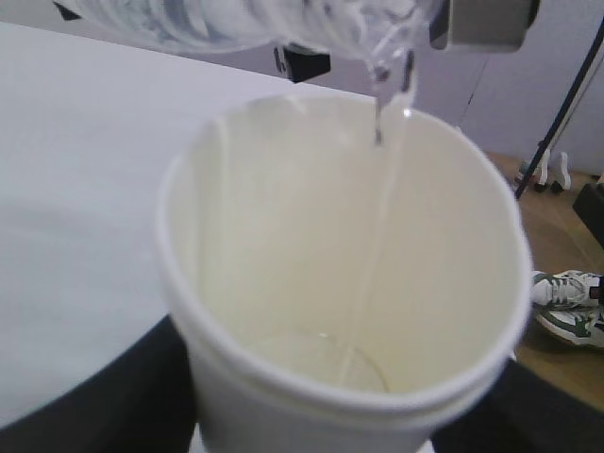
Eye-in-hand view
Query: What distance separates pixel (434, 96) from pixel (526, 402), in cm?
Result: 208.5 cm
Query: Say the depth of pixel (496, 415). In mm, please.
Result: 67 mm
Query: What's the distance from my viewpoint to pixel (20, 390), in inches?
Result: 7.4 in
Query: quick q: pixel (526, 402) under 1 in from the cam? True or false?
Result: False
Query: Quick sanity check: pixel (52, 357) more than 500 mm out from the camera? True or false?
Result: False
